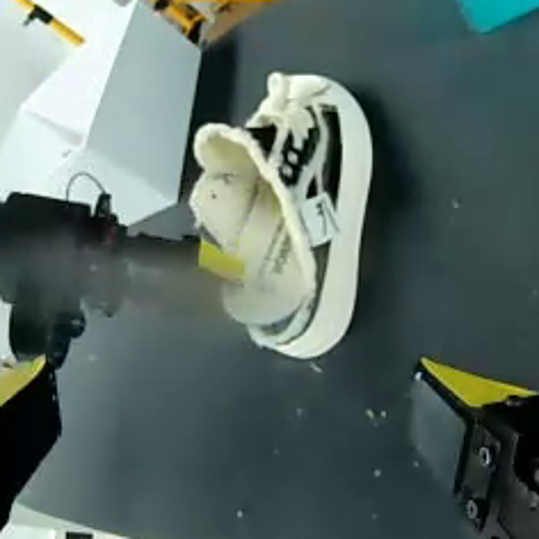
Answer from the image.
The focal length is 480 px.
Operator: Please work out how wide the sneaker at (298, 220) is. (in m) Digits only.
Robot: 0.138
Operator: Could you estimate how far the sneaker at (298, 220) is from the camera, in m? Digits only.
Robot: 0.339
